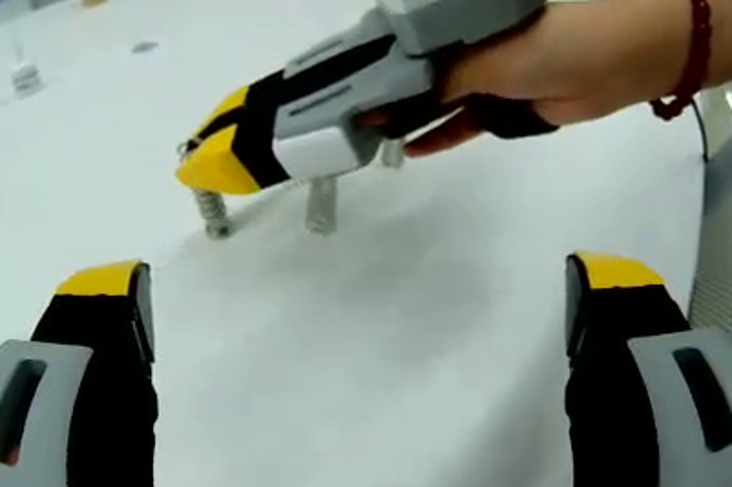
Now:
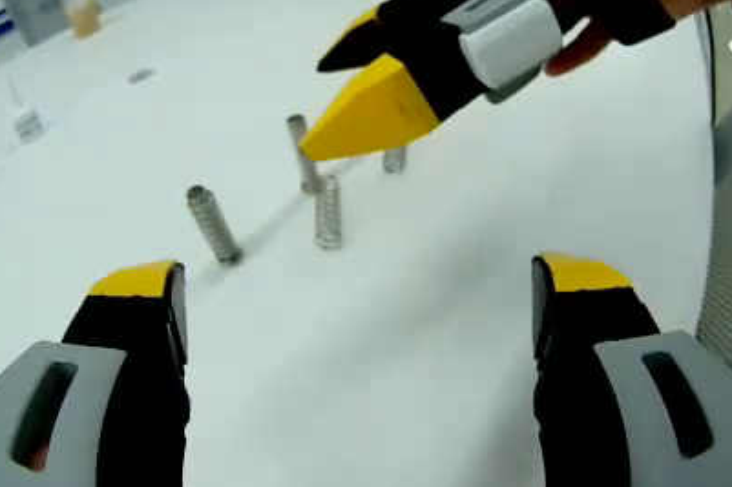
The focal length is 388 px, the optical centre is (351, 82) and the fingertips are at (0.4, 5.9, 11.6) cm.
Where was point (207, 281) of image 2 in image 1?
[191, 252]
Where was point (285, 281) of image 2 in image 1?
[273, 259]
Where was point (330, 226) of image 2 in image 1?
[323, 209]
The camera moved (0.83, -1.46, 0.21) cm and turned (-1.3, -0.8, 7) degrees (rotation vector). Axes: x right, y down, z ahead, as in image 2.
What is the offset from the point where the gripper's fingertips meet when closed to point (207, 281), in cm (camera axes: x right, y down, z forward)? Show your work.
Match in image 1: (191, 252)
Lens distortion: too large to triangulate
Estimated depth ≈ 19.6 cm
Right of the camera ≈ -8.5 cm
Down from the camera ≈ 11.8 cm
Offset = (right, down, depth) − fingertips = (-8.5, 11.8, 19.6) − (0.4, 5.9, 11.6) = (-8.9, 5.9, 8.0) cm
Between the fingers? no
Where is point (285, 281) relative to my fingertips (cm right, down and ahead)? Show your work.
Match in image 1: (273, 259)
Lens distortion: too large to triangulate
Estimated depth ≈ 19.4 cm
Right of the camera ≈ -3.7 cm
Down from the camera ≈ 11.1 cm
Offset = (right, down, depth) − fingertips = (-3.7, 11.1, 19.4) − (0.4, 5.9, 11.6) = (-4.1, 5.2, 7.8) cm
Between the fingers? no
